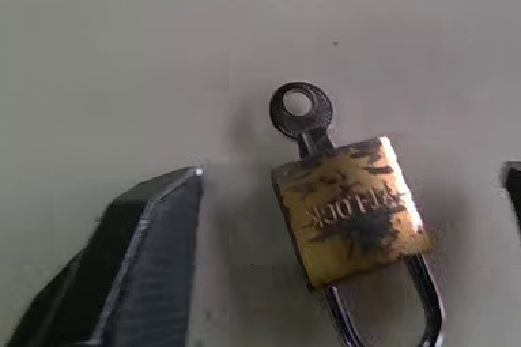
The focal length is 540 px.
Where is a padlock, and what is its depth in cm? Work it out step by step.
Position in the image: (353, 221)
Opposite edges: (295, 248), (412, 200)
Size in the image = √((412 − 295)² + (248 − 200)²) = 126 px
Actual size ≈ 2.2 cm
Depth = focal length × actual size / size in the image = 540 × 2.2 / 126 = 9.4 cm
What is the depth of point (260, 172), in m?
0.110
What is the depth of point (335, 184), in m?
0.095
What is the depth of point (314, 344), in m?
0.098
